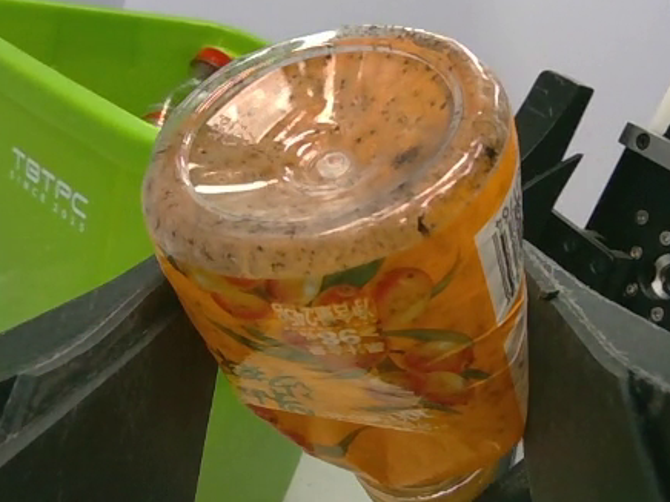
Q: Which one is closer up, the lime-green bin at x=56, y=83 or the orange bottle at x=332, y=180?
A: orange bottle
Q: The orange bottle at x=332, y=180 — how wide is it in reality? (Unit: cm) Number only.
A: 5.3
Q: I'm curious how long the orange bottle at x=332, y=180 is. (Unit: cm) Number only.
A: 8.1
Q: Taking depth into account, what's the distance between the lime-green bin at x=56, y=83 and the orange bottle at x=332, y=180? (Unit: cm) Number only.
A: 29.5
